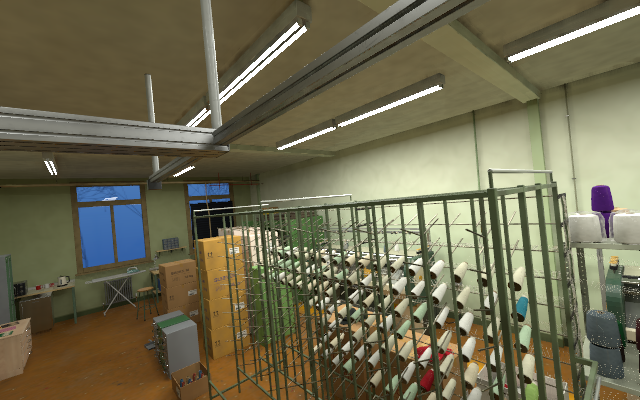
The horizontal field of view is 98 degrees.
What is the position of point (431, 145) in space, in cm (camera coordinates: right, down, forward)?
(196.5, -96.0, 489.1)

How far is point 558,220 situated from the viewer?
5.119ft

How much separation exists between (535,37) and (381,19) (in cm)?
270.5

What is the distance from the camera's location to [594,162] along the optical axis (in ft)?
11.08

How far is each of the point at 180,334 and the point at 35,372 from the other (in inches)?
104.07

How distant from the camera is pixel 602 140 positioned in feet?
10.87

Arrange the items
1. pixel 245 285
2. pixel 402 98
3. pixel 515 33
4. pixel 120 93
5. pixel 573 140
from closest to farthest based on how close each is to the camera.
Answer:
1. pixel 515 33
2. pixel 120 93
3. pixel 402 98
4. pixel 573 140
5. pixel 245 285

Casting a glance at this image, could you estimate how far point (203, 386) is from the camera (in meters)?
3.43

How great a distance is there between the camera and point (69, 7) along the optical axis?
1.54 meters

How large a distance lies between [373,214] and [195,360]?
3871 millimetres

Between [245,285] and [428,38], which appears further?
[245,285]

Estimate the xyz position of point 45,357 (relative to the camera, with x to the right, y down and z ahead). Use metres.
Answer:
(-4.764, 2.734, 4.818)

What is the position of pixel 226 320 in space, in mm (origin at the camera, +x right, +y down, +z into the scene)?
(-1462, 1884, 4339)

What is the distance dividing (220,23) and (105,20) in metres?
0.66

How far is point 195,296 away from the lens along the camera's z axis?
226.32 inches

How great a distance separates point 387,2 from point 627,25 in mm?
2271

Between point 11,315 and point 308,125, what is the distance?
21.332 ft

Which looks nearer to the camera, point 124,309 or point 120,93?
point 120,93

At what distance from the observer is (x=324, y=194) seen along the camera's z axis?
7075mm

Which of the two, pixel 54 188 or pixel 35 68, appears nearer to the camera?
pixel 35 68

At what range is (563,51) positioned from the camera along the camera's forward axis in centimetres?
264.0

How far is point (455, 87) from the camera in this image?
3297 mm

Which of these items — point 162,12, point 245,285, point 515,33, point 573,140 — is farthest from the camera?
point 245,285
